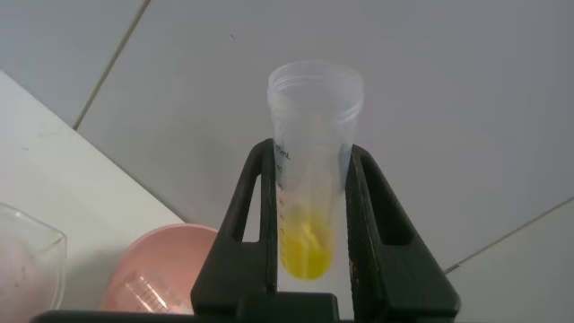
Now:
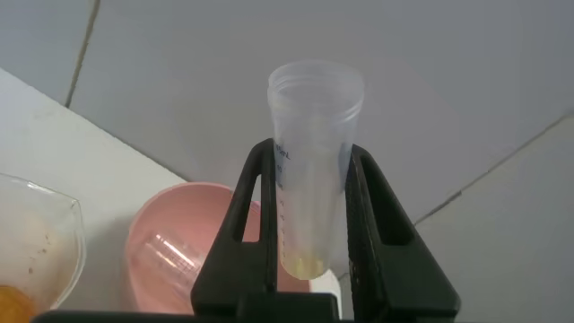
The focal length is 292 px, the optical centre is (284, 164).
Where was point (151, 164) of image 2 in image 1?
[146, 197]
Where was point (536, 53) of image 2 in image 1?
[537, 139]
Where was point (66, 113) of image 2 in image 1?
[72, 135]
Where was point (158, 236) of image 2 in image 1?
[141, 277]
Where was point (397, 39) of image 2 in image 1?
[407, 109]
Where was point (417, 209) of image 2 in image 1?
hidden
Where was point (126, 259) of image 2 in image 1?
[103, 303]
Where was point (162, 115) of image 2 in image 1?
[168, 150]
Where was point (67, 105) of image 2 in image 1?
[75, 127]
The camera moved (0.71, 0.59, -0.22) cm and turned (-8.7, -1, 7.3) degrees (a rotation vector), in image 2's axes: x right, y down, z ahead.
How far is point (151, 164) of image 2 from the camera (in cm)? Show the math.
Match in image 1: (146, 197)
Lens distortion: small
With the camera's turn undone = (146, 197) rotated by (8.7, 1, -7.3) degrees = (156, 169)
Disparity in x = 156 - 151 = 5 px, too small to triangulate
Depth ≈ 32.8 cm
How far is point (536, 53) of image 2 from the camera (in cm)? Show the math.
Match in image 1: (537, 139)
Lens distortion: small
With the camera's turn undone = (537, 139) rotated by (8.7, 1, -7.3) degrees = (547, 58)
Disparity in x = 547 - 536 = 11 px
Pixels from centre = 547 - 284 = 263 px
Depth = (focal length * move right - pixels from centre * move ahead) / disparity = (292 * 0.71 - 263 * (-0.22)) / 11 = (207.32 - (-57.86)) / 11 = 265.18 / 11 = 24.1 cm
